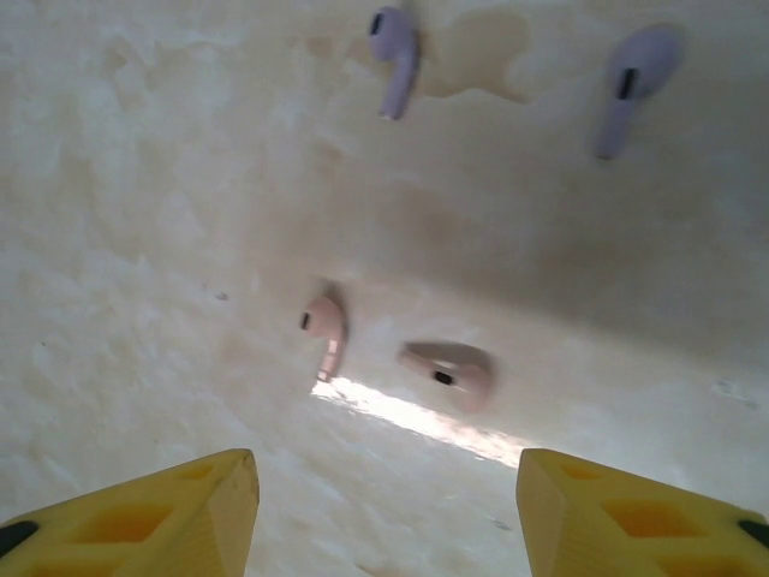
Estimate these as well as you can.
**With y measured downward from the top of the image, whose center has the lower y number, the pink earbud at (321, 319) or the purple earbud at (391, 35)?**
the purple earbud

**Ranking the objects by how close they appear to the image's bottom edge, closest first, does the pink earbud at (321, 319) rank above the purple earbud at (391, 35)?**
yes

